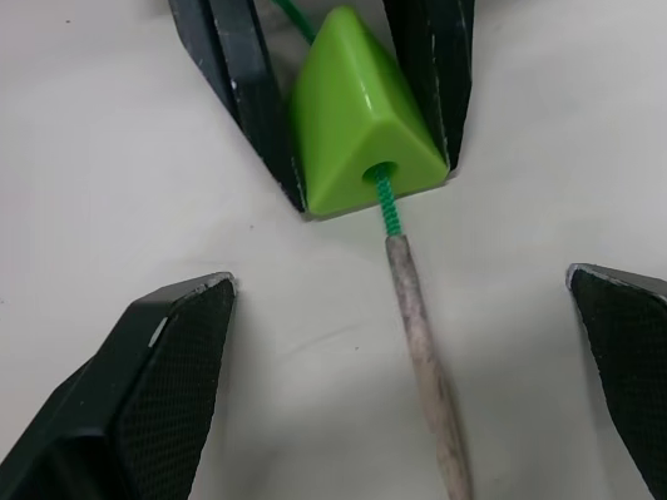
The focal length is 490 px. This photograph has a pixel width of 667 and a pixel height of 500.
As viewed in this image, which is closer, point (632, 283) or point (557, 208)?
point (632, 283)

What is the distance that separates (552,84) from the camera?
11.6 centimetres

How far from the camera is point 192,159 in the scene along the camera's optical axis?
114 millimetres

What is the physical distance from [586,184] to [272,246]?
0.230 ft

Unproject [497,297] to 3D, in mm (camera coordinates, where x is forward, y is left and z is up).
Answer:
(98, -33, -10)

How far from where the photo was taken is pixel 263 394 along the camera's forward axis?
9.5 cm

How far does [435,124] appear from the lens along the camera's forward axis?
0.099m

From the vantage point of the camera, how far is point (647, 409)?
74 millimetres

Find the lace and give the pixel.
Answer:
(388, 199)

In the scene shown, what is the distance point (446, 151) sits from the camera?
0.327ft

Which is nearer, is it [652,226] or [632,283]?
[632,283]

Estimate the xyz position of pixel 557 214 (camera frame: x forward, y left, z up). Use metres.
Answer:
(0.104, -0.048, 0.008)

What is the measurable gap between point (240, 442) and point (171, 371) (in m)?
0.029

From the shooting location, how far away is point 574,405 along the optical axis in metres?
0.090

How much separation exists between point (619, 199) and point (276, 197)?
0.075 metres

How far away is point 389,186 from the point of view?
10.0cm

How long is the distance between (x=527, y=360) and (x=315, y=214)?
52mm

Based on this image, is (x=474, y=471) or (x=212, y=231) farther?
(x=212, y=231)
